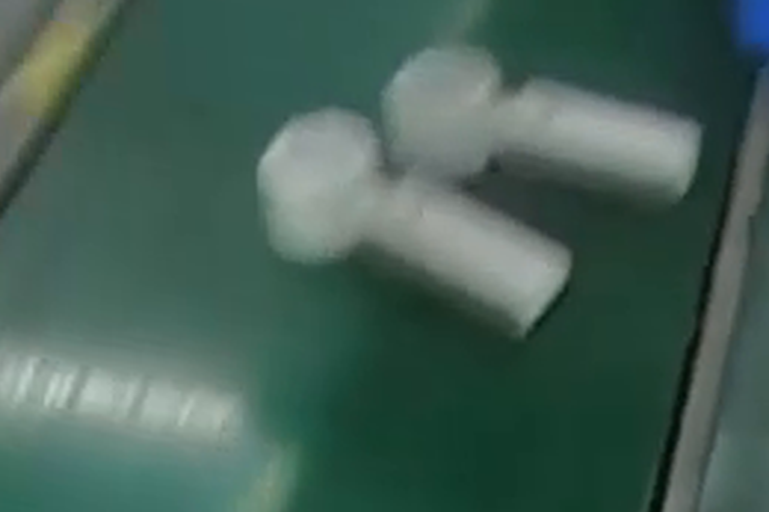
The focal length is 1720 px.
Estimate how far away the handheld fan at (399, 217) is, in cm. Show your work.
Endpoints: (265, 148), (538, 323)
Real size: about 17.0 cm
Size in the image = sqrt((538 - 265)^2 + (323 - 148)^2) = 324 px
Distance from the camera = focal length * real size / size in the image = 1720 * 17.0 / 324 = 90.2 cm
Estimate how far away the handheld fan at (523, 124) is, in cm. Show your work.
Endpoints: (383, 94), (696, 173)
Real size: about 18.1 cm
Size in the image = sqrt((696 - 383)^2 + (173 - 94)^2) = 323 px
Distance from the camera = focal length * real size / size in the image = 1720 * 18.1 / 323 = 96.4 cm
